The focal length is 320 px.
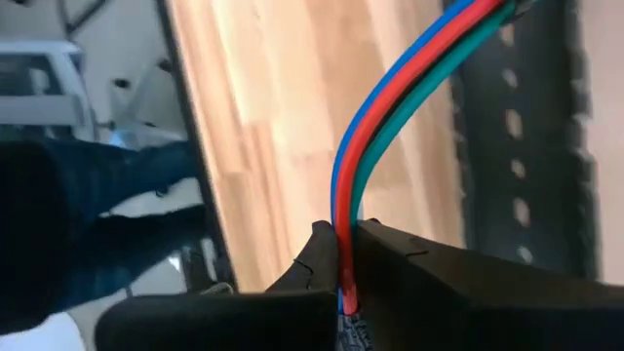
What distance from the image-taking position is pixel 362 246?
3.44 inches

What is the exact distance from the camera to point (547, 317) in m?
0.04

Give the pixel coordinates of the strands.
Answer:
(409,88)

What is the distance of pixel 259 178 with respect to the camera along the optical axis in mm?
274

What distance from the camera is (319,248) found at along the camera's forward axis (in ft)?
0.27

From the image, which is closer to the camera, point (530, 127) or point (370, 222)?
point (370, 222)

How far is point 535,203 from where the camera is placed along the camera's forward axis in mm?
175

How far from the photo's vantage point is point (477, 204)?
191 mm

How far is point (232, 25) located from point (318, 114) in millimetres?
113

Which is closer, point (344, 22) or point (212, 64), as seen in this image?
point (344, 22)

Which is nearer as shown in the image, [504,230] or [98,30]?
[504,230]

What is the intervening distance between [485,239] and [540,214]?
1.28 inches

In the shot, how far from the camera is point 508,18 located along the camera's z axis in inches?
2.90

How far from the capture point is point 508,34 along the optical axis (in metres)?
0.17

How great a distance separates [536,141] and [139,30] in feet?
5.73

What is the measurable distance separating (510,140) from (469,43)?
0.411ft

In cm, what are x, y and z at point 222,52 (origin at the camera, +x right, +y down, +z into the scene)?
(-7.9, -11.0, 27.7)

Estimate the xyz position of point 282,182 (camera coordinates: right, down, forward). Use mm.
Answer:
(-25, 4, 263)
